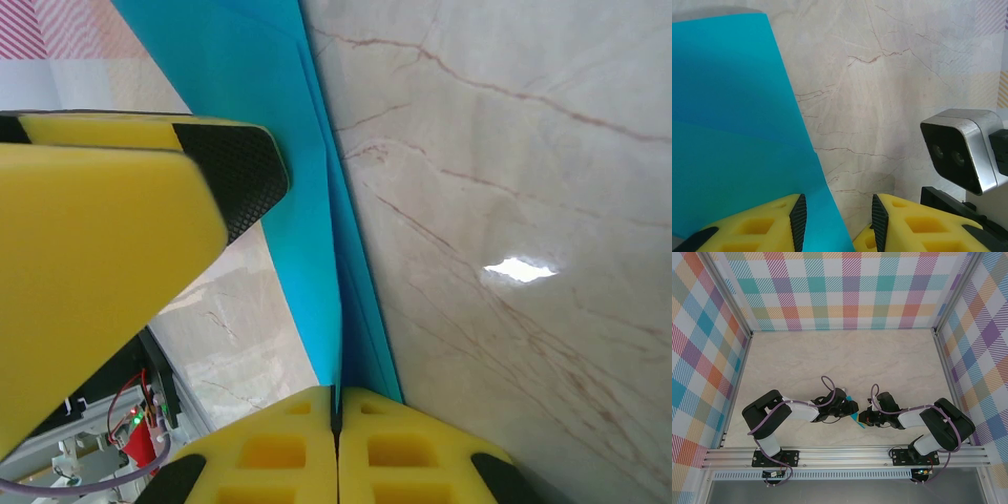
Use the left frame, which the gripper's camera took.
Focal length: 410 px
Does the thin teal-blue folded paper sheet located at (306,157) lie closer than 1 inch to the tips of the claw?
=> no
